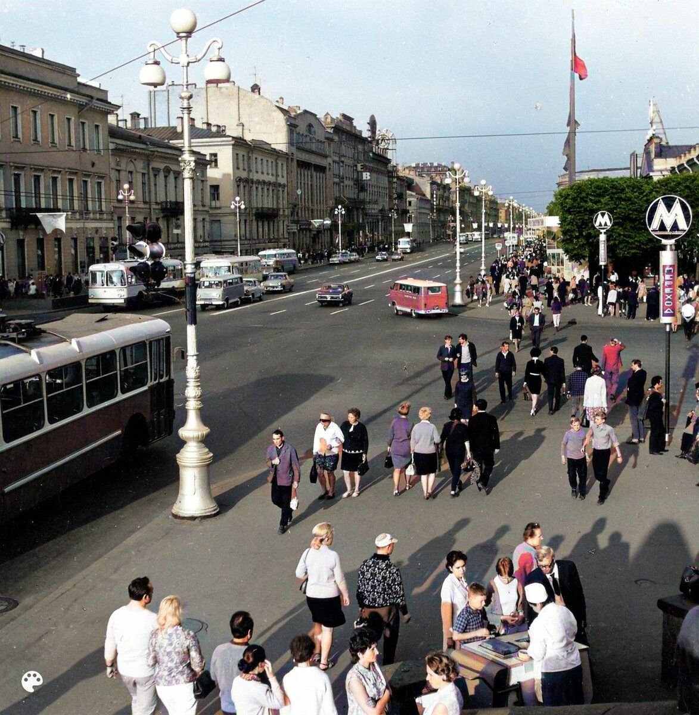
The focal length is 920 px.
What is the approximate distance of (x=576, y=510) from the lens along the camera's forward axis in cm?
1327

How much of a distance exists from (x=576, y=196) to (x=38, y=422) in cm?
4587

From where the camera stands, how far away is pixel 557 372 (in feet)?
64.1

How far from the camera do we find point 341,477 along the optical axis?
50.7ft

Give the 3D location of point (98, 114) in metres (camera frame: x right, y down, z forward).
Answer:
(-17.25, -16.70, 62.94)

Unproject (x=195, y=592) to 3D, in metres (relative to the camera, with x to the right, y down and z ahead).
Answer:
(-1.74, 2.65, 10.31)

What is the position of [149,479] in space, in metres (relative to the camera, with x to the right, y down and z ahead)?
(-3.41, 2.08, 15.66)

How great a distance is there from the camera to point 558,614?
715 cm

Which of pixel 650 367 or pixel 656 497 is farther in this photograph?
pixel 650 367

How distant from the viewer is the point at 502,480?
1496cm

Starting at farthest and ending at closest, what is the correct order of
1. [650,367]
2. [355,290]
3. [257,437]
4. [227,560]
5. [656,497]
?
[355,290] → [650,367] → [257,437] → [656,497] → [227,560]

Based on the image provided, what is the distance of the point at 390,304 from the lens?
4759 cm

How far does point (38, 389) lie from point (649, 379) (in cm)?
1609

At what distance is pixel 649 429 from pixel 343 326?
20.9 meters

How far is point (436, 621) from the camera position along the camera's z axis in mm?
9523

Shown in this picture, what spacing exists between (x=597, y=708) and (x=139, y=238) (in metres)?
9.98

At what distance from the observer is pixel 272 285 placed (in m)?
59.1

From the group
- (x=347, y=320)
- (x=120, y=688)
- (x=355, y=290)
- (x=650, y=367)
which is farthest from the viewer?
(x=355, y=290)

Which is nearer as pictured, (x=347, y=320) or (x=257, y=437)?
(x=257, y=437)

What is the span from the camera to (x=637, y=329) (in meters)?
34.5

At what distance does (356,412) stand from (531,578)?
5.72m

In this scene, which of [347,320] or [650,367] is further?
[347,320]

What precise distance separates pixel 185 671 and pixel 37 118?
5455 centimetres
